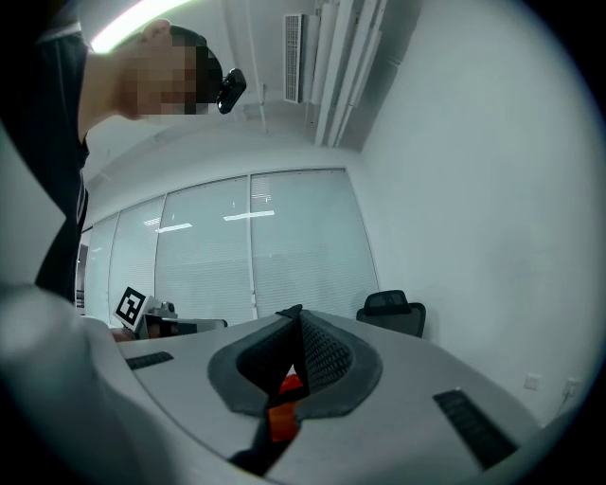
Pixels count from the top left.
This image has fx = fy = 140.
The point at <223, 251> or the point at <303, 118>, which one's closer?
point at <223, 251>

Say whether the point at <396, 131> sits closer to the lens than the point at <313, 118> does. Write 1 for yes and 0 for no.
1

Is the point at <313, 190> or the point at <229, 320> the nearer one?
point at <229, 320>

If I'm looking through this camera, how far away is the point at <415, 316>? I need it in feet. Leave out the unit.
2.4

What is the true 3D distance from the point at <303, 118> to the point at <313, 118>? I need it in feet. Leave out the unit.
0.7

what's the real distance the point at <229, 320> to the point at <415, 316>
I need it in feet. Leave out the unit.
4.6

